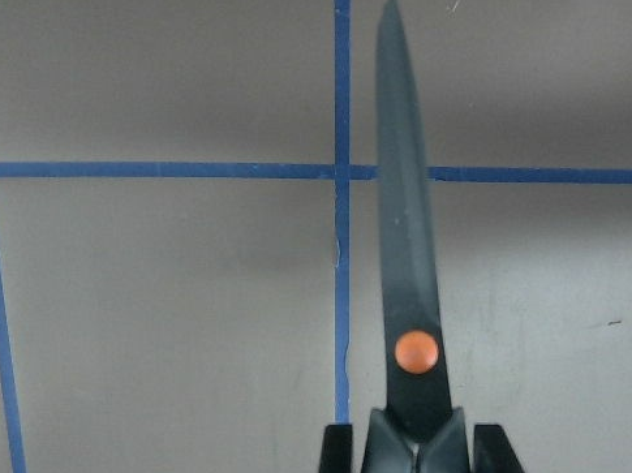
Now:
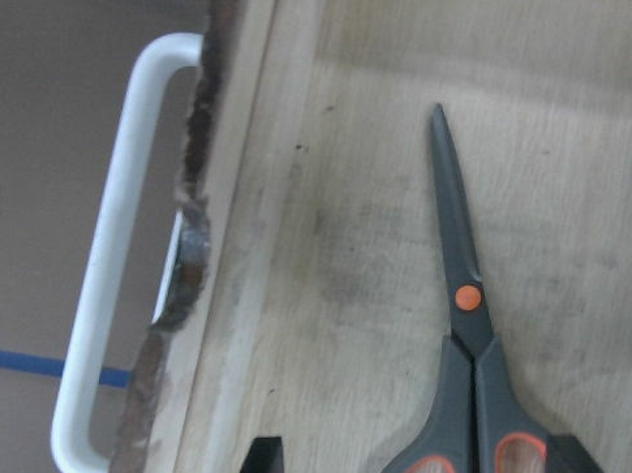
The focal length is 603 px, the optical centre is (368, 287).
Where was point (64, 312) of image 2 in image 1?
out of view
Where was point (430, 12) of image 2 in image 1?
out of view
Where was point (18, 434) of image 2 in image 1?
out of view
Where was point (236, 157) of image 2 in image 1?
out of view
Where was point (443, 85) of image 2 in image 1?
out of view
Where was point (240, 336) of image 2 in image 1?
out of view
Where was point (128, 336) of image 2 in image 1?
out of view
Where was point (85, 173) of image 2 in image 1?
out of view
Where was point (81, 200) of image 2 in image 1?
out of view
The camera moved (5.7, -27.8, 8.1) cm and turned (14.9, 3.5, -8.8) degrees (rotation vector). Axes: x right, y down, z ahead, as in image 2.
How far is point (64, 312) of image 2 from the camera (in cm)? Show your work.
Match in image 1: out of view, so can't triangulate
Depth ≈ 35.2 cm
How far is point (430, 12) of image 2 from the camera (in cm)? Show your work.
Match in image 1: out of view, so can't triangulate
Depth ≈ 24.4 cm
